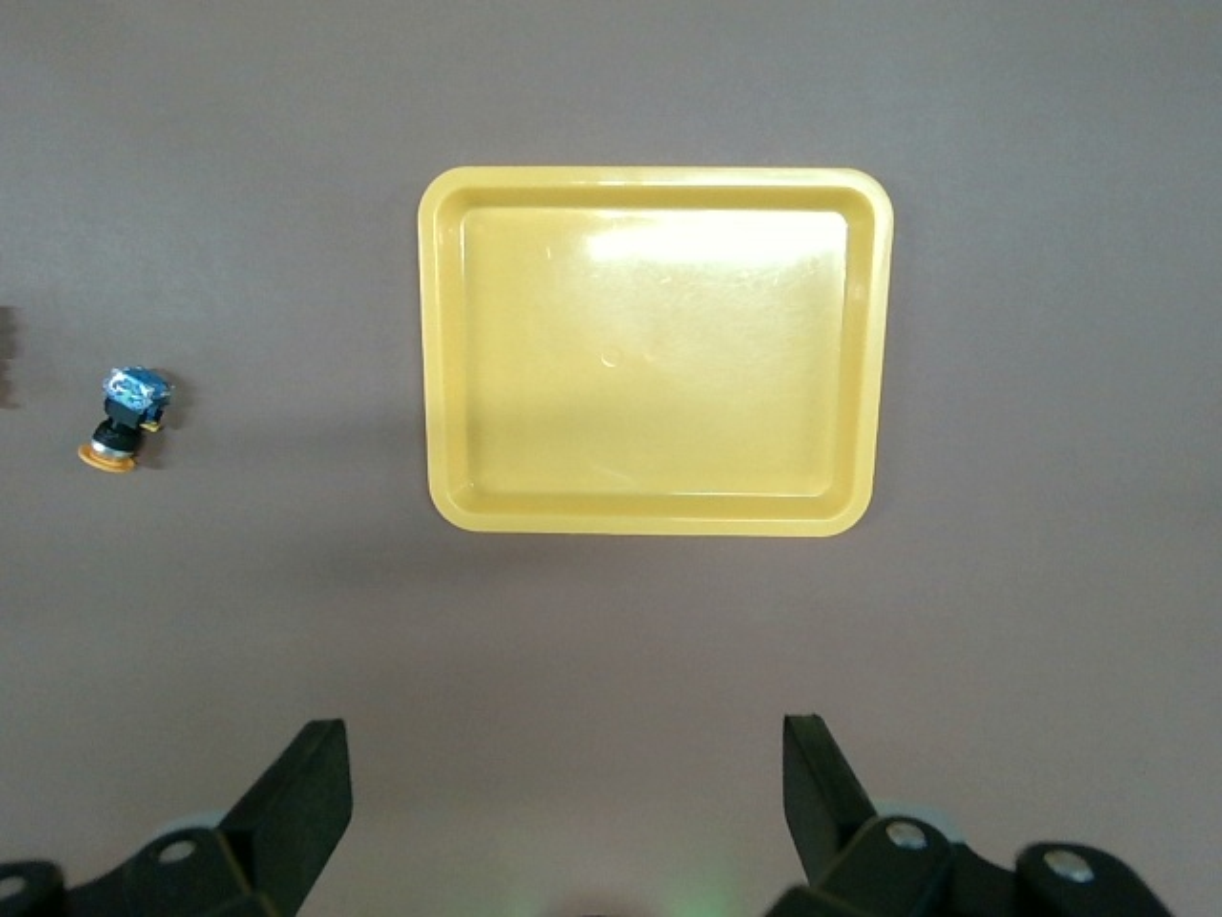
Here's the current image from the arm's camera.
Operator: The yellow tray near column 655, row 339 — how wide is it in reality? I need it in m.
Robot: Somewhere near 0.328 metres.
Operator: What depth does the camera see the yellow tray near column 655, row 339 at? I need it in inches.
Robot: Roughly 21.8 inches from the viewpoint.
